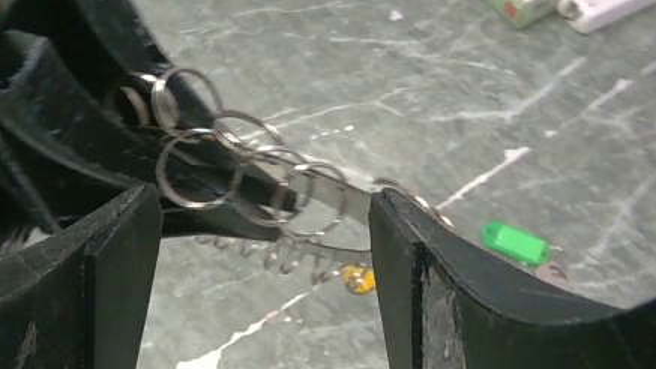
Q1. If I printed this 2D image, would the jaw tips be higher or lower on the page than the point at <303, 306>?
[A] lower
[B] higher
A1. [B]

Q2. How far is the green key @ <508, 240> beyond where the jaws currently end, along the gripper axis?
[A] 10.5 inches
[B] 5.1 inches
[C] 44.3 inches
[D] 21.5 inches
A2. [B]

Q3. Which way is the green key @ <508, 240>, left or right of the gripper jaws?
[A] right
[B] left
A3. [A]

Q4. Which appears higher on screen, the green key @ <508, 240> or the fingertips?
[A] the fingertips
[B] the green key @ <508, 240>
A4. [A]

